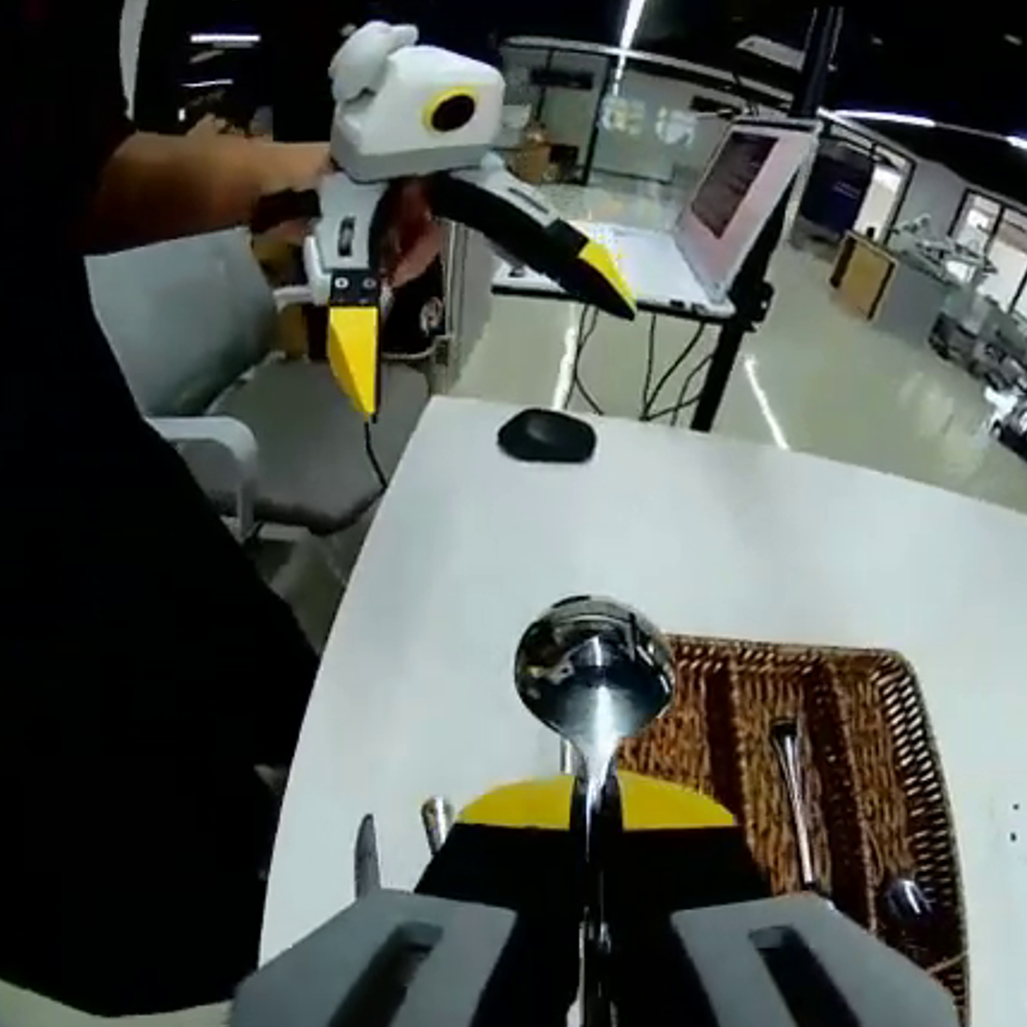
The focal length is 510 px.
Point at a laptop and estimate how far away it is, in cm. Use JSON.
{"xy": [681, 266], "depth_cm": 58.6}
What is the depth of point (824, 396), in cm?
275.2
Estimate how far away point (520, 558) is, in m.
0.416
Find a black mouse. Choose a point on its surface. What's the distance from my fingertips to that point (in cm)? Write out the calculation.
Where the fingertips would meet: at (631, 752), depth ≈ 12.8 cm
Black mouse: at (542, 434), depth ≈ 49.4 cm
Ahead = object depth - fingertip depth = 49.4 - 12.8 = 36.6 cm
Right of the fingertips ≈ -5.8 cm
Down from the fingertips ≈ -16.8 cm
Distance = √(ahead² + right² + down²) = √(36.6² + (-5.8)² + (-16.8)²) = 40.7 cm
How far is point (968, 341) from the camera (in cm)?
403.1
